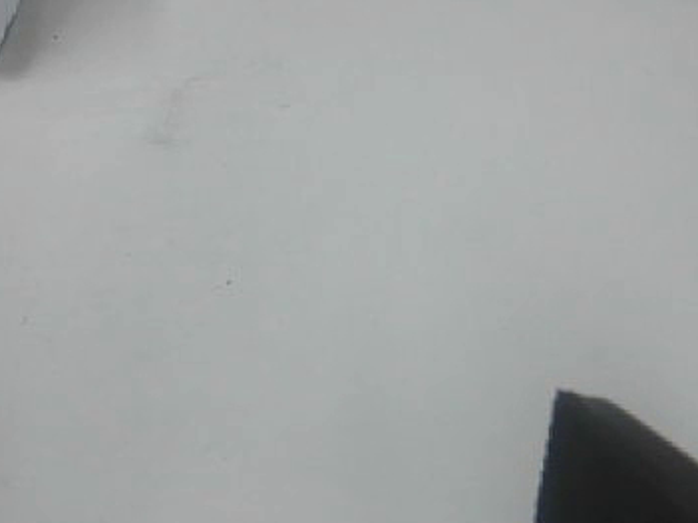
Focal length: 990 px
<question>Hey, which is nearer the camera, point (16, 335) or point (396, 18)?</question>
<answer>Closer: point (16, 335)</answer>
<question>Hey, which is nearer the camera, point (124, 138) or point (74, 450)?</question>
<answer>Closer: point (74, 450)</answer>
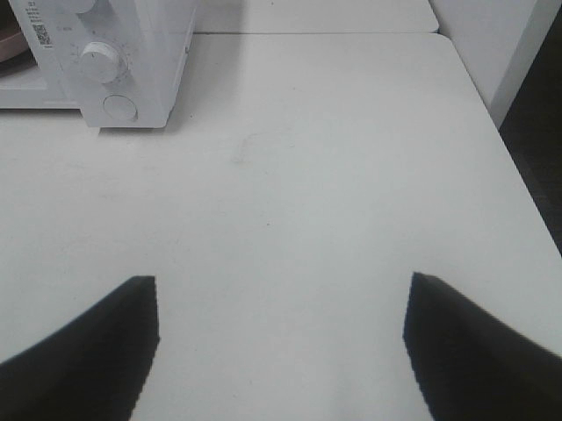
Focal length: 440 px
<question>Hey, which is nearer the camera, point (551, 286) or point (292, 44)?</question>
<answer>Closer: point (551, 286)</answer>
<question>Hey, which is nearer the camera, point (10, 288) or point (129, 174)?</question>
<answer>Closer: point (10, 288)</answer>
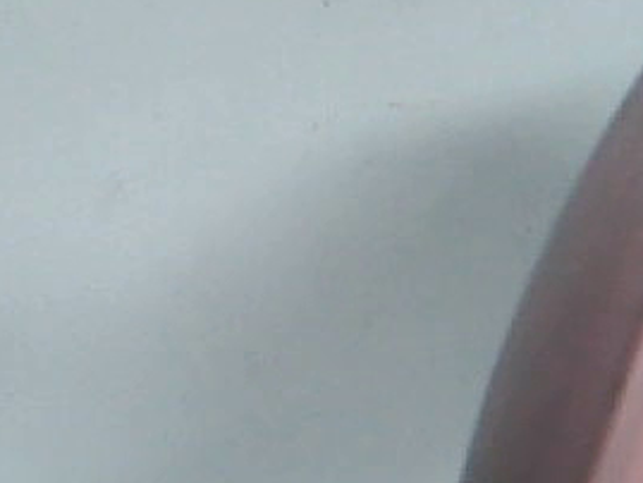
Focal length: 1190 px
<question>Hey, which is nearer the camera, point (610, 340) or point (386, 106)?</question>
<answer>Closer: point (610, 340)</answer>
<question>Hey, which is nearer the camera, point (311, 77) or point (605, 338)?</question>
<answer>Closer: point (605, 338)</answer>
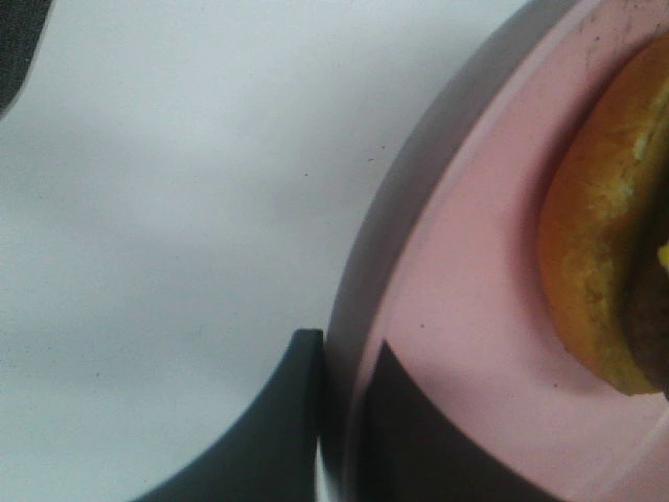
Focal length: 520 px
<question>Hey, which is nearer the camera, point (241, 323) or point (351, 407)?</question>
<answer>Closer: point (351, 407)</answer>
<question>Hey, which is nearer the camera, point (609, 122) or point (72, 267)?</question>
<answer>Closer: point (609, 122)</answer>
